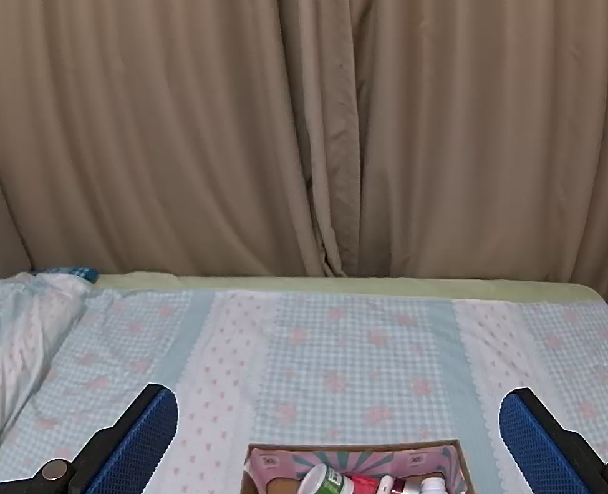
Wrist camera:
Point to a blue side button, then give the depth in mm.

I'd need a view that shows the blue side button, and this one doesn't.

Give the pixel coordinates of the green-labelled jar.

(325, 488)

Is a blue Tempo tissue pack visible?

no

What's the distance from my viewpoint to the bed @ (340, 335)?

about 805 millimeters

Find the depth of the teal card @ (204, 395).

I can't find the teal card in this picture.

